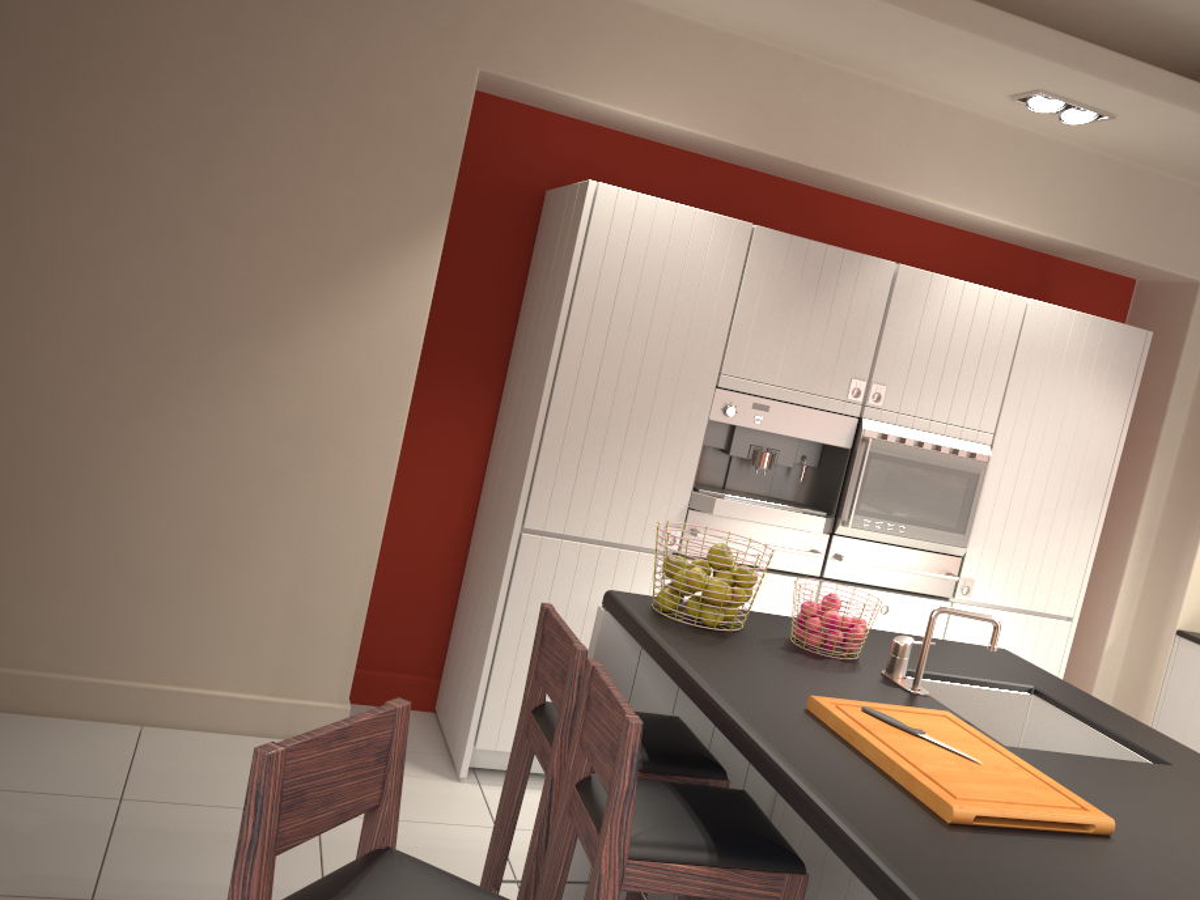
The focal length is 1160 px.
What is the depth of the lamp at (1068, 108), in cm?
452.8
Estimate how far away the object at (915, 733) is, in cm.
247.0
